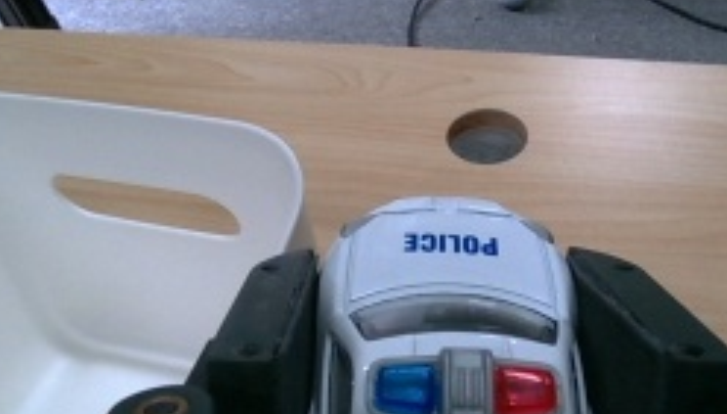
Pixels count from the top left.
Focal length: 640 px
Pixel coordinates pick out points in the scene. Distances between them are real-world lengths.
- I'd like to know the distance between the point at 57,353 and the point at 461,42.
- 134.4 cm
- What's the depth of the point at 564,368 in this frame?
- 8.0 cm
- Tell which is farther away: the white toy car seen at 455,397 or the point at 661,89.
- the point at 661,89
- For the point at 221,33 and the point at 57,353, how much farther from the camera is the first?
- 136.7 cm
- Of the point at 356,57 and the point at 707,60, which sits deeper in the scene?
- the point at 707,60
